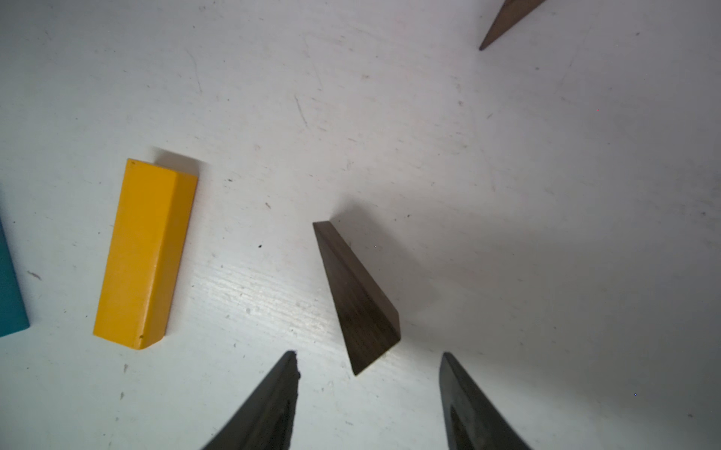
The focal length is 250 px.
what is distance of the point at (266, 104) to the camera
Approximately 13.5 centimeters
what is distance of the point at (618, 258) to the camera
Approximately 12.6 centimeters
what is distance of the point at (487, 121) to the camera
Approximately 12.8 centimeters
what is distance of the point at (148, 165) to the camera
Approximately 12.6 centimeters
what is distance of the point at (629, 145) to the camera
Approximately 12.4 centimeters
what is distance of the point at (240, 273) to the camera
Approximately 14.0 centimeters
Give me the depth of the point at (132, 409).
Approximately 14.8 centimeters
